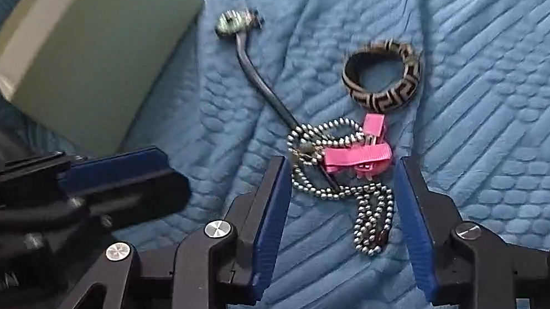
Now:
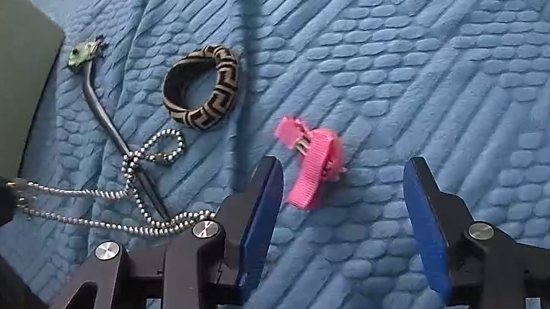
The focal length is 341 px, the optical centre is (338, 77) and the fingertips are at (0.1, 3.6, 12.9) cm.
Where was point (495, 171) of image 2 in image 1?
out of view
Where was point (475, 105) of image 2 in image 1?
out of view
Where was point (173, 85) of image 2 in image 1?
[353, 68]
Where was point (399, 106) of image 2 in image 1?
[545, 116]
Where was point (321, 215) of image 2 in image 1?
[482, 195]
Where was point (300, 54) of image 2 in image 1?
[469, 62]
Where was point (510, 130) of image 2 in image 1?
out of view
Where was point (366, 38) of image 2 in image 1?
[520, 59]
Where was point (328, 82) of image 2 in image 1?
[492, 88]
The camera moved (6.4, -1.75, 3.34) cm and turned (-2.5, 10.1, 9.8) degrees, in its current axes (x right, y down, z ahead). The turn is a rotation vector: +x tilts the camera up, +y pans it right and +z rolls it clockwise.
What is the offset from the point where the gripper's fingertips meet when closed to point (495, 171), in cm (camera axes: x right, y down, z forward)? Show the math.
In image 1: out of view, so can't triangulate
Depth by eye ≈ 14.2 cm
Right of the camera ≈ 7.3 cm
Down from the camera ≈ 4.4 cm
Offset = (right, down, depth) - fingertips = (7.3, 4.4, 14.2) - (0.1, 3.6, 12.9) = (7.2, 0.8, 1.3) cm
If I closed now, would that point be between the fingertips? no
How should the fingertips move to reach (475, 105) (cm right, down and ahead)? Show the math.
In image 1: out of view, so can't triangulate
Depth by eye ≈ 15.9 cm
Right of the camera ≈ 6.8 cm
Down from the camera ≈ 1.4 cm
Offset = (right, down, depth) - fingertips = (6.8, 1.4, 15.9) - (0.1, 3.6, 12.9) = (6.7, -2.2, 3.0) cm
If I closed now, would that point be between the fingertips? no
